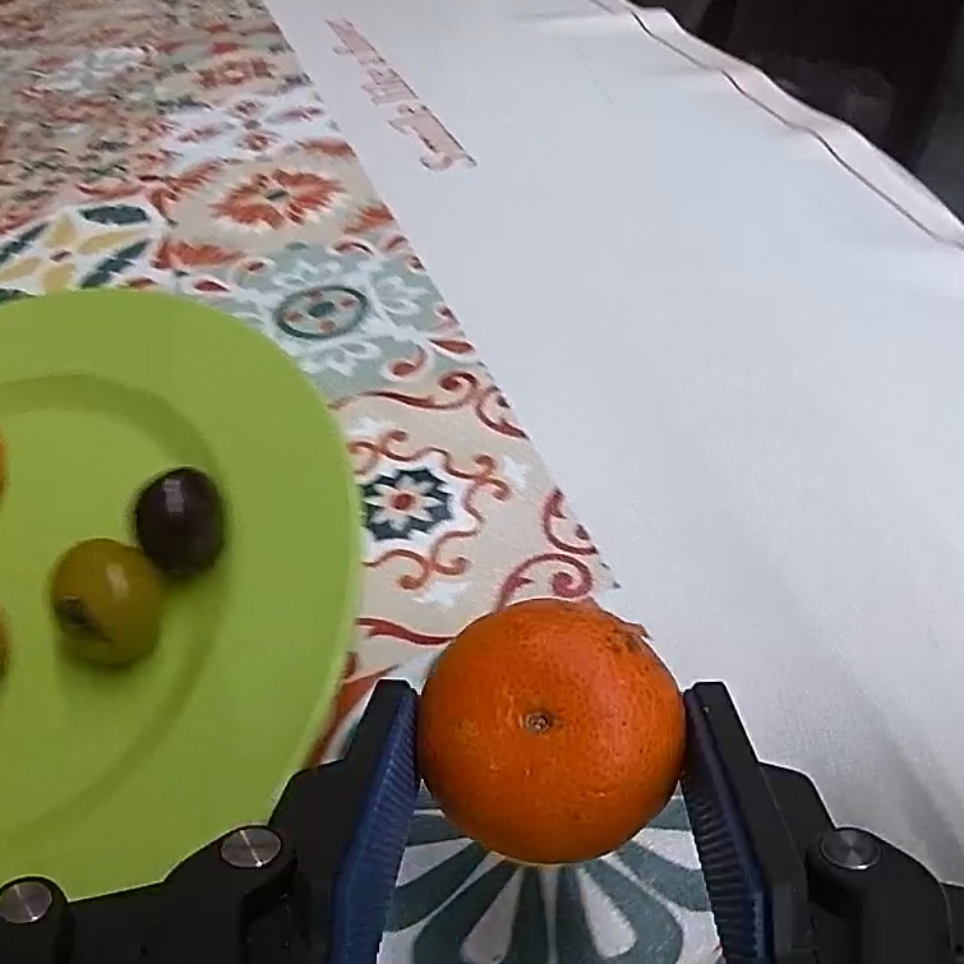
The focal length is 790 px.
1. Between the green plate and the orange near column 547, row 715, which is nearer the lens?
the orange
2. Would you mind estimating how wide the orange near column 547, row 715 is, in cm?
about 3.7 cm
